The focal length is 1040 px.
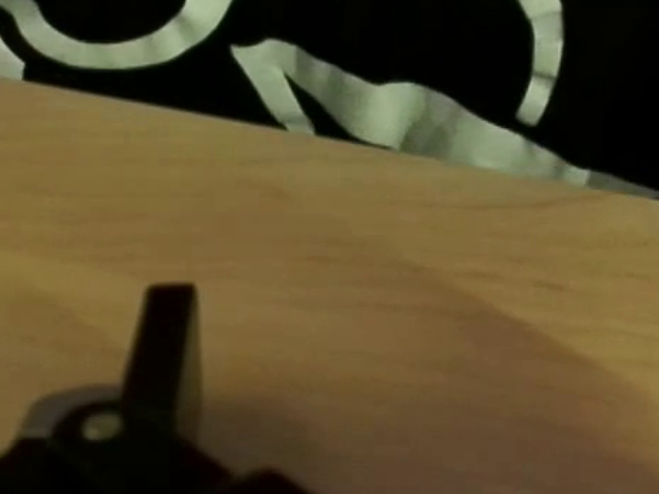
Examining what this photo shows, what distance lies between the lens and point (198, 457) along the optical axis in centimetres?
10.9

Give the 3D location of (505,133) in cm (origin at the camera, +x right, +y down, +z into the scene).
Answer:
(5.6, -3.7, 33.7)

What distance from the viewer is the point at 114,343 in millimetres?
186

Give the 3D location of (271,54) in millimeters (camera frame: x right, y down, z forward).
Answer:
(-19, -61, 331)

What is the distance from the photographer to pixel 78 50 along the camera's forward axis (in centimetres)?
33.1

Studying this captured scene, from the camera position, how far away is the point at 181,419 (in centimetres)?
12.8

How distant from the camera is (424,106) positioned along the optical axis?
336 mm

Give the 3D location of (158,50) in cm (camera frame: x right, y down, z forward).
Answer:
(-5.5, -6.3, 33.0)

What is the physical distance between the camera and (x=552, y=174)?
1.129ft

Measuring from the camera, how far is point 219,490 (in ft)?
0.32

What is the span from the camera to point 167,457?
0.11 meters

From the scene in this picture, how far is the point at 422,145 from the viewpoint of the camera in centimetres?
34.4
